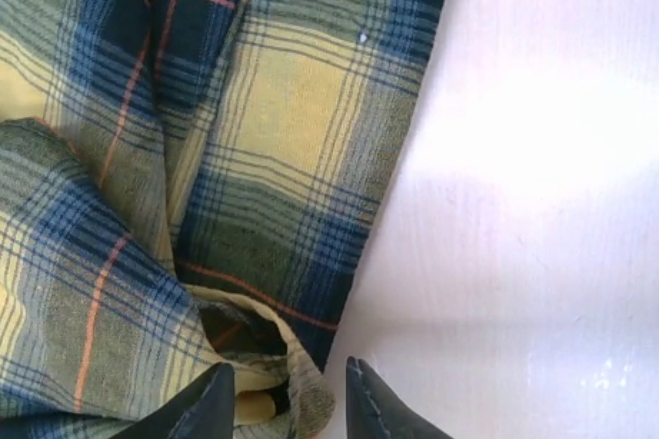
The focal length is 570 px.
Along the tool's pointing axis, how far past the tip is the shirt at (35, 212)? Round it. About 5 cm.
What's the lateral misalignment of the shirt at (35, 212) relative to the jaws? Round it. 8 cm left, more or less.
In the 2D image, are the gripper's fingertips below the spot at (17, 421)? No.
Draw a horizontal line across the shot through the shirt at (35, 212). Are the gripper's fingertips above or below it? In the shot, the gripper's fingertips are below the shirt at (35, 212).
